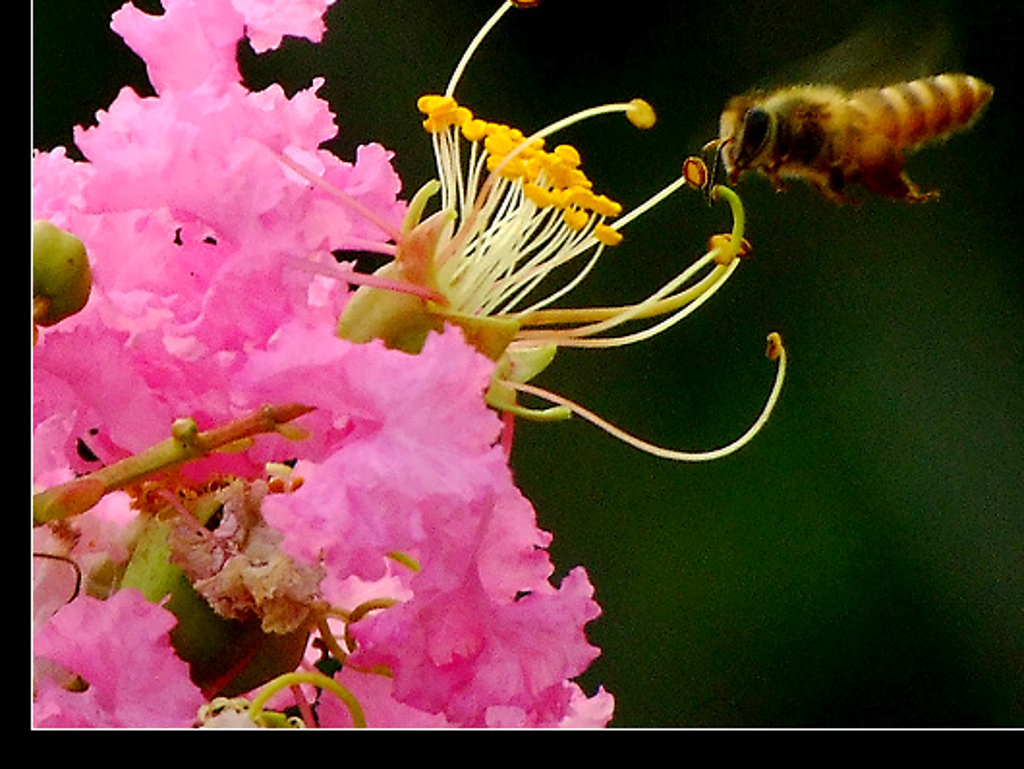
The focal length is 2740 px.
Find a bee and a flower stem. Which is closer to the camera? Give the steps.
Bee: pixel (847, 132), depth ≈ 13.1 cm
Flower stem: pixel (163, 458), depth ≈ 10.5 cm
Comparison: 10.5 < 13.1
Closer to the camera: flower stem
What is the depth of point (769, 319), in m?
0.183
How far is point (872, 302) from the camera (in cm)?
18.5
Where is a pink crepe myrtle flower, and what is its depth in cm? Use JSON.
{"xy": [304, 400], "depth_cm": 10.6}
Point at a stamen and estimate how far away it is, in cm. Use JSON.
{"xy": [665, 451], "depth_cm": 12.6}
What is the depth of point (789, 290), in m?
0.184
